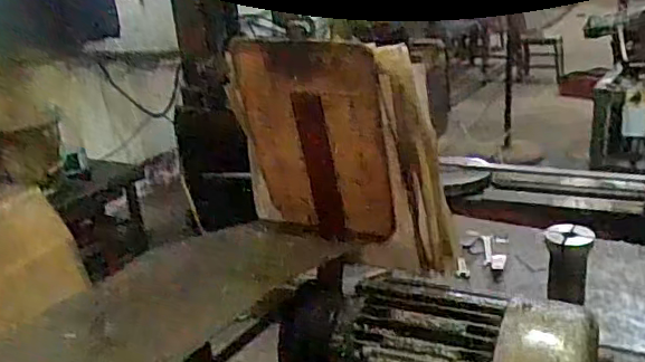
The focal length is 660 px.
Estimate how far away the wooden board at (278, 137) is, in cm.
87.1
